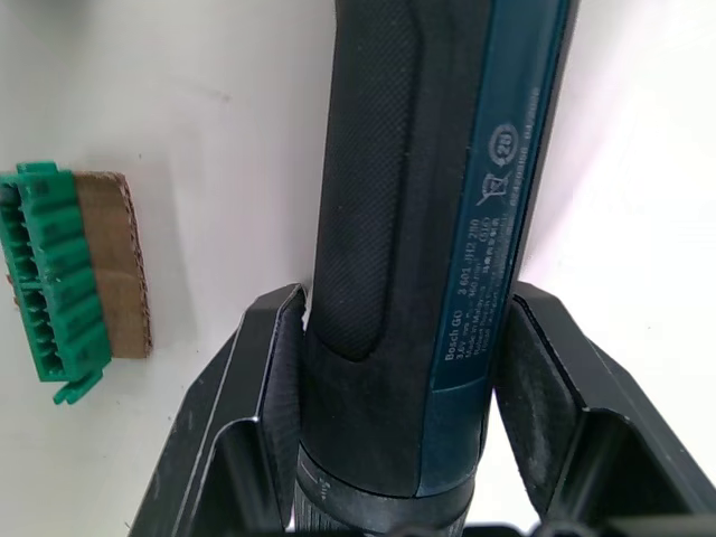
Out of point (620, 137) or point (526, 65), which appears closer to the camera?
point (526, 65)

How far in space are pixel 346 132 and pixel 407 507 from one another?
0.221 ft

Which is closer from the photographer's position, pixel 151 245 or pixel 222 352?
pixel 222 352

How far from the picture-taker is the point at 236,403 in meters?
0.062

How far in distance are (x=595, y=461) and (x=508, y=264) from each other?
0.102ft

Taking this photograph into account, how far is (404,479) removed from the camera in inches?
3.10

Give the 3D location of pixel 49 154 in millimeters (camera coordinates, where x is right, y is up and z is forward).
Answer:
(-69, 25, 96)

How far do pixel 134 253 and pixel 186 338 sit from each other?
2.5 centimetres

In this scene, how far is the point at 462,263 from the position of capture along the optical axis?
6.7 cm

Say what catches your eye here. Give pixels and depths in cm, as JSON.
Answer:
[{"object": "matte blue-black cylindrical electric screwdriver", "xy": [431, 224], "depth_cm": 6.6}]

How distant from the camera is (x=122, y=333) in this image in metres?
0.110

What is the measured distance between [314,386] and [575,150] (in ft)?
0.238

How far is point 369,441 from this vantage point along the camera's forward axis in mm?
79

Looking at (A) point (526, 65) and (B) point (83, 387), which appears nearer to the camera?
(A) point (526, 65)

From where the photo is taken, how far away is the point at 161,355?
0.114 meters

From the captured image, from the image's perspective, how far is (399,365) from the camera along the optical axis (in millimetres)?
73

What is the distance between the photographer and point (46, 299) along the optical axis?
93 mm

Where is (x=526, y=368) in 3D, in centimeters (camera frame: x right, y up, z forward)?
(2.8, -1.7, 7.3)
